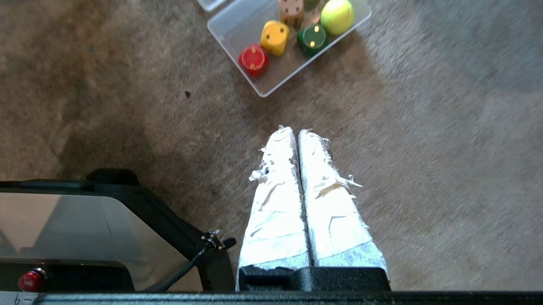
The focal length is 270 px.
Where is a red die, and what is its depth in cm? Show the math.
Pixel: (253, 60)
Edges: (245, 48), (264, 72)
Span in the image = √((264 − 245)² + (72 − 48)²) = 31 px
Actual span ≈ 5.9 cm
Depth = focal length × actual span / span in the image = 270 × 5.9 / 31 = 51.4 cm
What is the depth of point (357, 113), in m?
0.599
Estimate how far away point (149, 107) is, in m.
0.607
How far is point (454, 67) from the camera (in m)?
0.591
